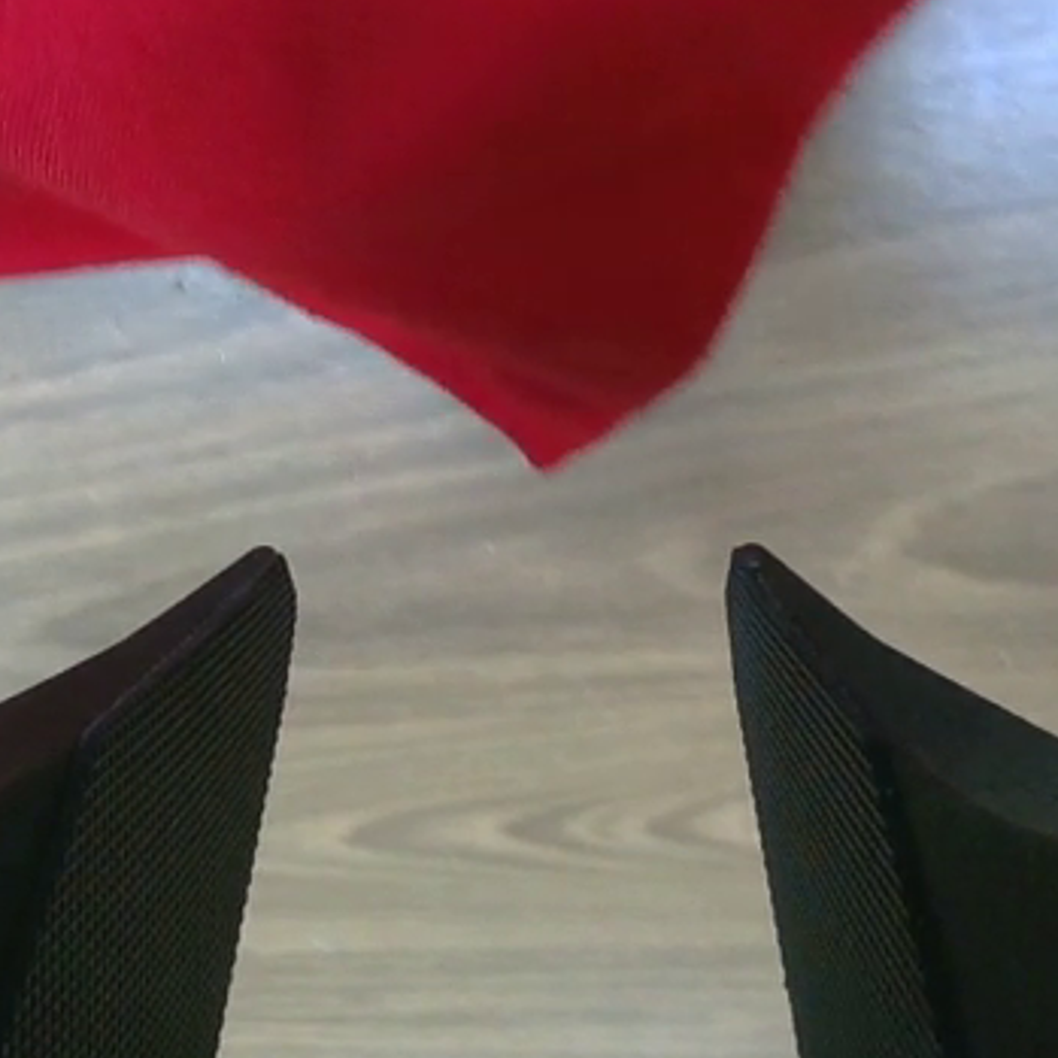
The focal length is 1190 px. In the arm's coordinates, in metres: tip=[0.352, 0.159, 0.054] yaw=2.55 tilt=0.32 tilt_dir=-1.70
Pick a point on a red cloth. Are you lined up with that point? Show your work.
Red cloth: at (431, 4)
Where the gripper would land: (535, 452)
Gap right in the picture ≈ -0.006 m
Gap up in the picture ≈ 0.068 m
Picture right, in the arm's axes = (cos(yaw), sin(yaw)) = (cos(2.55), sin(2.55)) = (-0.830, 0.558)
Picture up, in the arm's axes = (-sin(yaw), cos(yaw)) = (-0.558, -0.830)
Move = gap right × picture right + gap up × picture up = -0.006 × (-0.830, 0.558) + 0.068 × (-0.558, -0.830) = (-0.033, -0.060) m
Target = tip + move = (0.352, 0.159) + (-0.033, -0.060) = (0.319, 0.099) m
Length of the move = √((-0.033)² + (-0.060)²) = 0.068 m
Lined up (within 0.02 m)? 0.068 ≥ 0.02, so no
